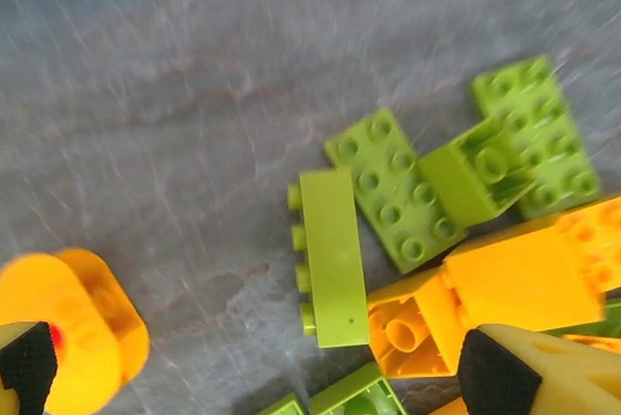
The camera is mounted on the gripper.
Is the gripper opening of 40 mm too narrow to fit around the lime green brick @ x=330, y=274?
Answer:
No
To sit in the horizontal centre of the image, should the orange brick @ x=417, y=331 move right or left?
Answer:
left
